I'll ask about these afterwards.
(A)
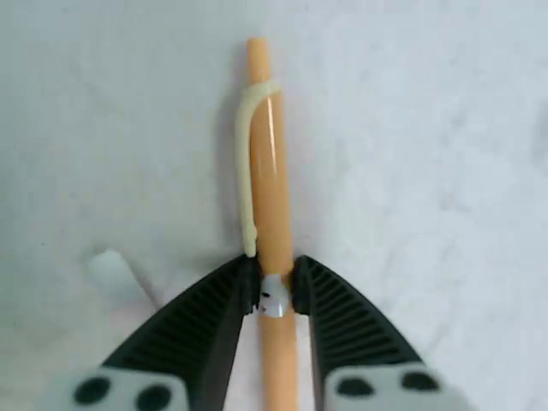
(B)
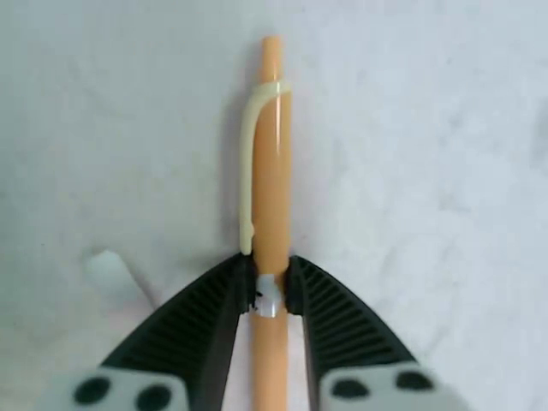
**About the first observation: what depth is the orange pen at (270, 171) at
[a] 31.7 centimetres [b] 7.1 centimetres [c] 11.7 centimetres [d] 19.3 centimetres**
[c] 11.7 centimetres

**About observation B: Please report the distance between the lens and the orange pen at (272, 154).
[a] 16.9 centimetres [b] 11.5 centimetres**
[b] 11.5 centimetres

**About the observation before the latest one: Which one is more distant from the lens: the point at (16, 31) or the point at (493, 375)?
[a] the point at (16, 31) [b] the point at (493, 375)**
[b] the point at (493, 375)

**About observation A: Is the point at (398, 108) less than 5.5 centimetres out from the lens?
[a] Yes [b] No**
[b] No

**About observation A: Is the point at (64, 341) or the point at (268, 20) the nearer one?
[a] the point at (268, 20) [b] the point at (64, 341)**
[a] the point at (268, 20)

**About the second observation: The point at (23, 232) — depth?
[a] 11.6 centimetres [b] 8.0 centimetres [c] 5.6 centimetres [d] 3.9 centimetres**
[a] 11.6 centimetres

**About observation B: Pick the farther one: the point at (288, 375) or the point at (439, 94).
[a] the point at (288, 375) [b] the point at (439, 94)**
[a] the point at (288, 375)

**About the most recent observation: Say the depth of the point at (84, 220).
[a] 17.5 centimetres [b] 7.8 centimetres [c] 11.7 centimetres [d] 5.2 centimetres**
[c] 11.7 centimetres

